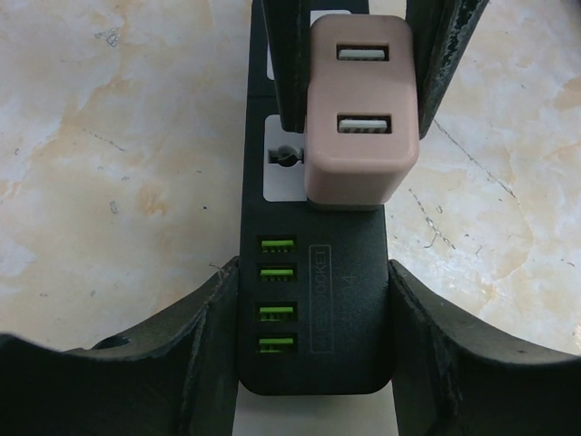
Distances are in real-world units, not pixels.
est. distance pixel [237, 83] to pixel [332, 170]: 11.7 cm
est. distance pixel [237, 210] to pixel [280, 102]: 7.6 cm
est. distance pixel [560, 174] to pixel [414, 243]: 8.2 cm
depth reading for pixel [237, 83]: 18.6 cm
greater camera distance (pixel [280, 102], pixel [560, 174]): Pixel [560, 174]
pixel [414, 243] z-depth: 16.3 cm
far object pixel [332, 170] vs pixel [237, 210]: Pixel [237, 210]
